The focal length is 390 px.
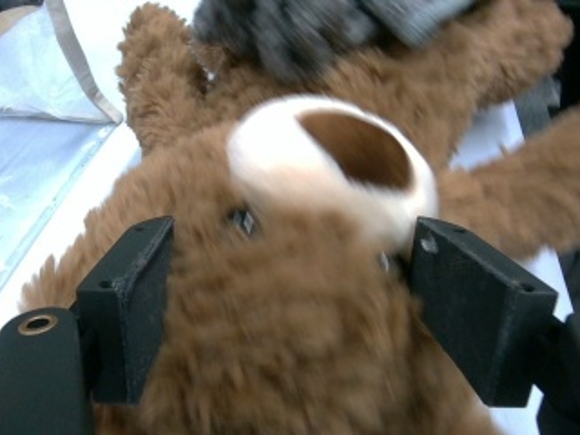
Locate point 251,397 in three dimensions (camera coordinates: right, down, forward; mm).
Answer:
(-9, 41, 88)

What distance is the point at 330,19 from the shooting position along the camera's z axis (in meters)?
0.16

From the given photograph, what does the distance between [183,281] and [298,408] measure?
4.0 cm

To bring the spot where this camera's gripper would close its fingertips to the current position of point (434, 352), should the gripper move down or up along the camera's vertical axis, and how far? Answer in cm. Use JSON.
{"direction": "down", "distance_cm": 2.5}

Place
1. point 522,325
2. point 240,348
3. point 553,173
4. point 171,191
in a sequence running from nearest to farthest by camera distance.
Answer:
point 522,325 → point 240,348 → point 171,191 → point 553,173

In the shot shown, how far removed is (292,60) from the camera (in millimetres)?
168

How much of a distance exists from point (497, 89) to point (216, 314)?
20.8 cm

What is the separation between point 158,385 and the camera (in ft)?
0.28

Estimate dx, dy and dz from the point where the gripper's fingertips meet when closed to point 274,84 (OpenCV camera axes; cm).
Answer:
(-0.8, -6.6, 5.9)

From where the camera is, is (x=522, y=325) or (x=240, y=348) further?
(x=240, y=348)

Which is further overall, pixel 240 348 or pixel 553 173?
pixel 553 173

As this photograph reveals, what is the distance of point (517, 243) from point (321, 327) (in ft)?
0.30

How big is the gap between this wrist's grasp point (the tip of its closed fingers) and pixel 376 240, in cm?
2.4

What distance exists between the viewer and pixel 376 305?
9.7cm

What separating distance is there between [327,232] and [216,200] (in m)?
0.03

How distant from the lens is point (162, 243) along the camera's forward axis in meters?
0.09

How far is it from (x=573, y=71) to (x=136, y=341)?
0.45m

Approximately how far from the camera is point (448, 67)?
184 mm

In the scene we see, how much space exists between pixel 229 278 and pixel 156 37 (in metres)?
0.15

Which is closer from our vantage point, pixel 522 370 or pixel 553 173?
pixel 522 370

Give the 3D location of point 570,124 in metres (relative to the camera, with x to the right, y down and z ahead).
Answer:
(0.114, -0.038, 0.169)

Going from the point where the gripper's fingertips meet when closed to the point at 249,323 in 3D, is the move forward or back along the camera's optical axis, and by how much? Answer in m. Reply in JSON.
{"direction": "back", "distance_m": 0.022}

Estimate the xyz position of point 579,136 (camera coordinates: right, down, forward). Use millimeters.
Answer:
(114, -32, 164)

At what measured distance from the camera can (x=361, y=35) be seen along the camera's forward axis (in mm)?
169

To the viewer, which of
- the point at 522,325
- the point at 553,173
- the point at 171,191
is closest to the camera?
the point at 522,325

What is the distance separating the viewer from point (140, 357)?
0.240 feet

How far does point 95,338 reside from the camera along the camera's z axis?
0.207ft
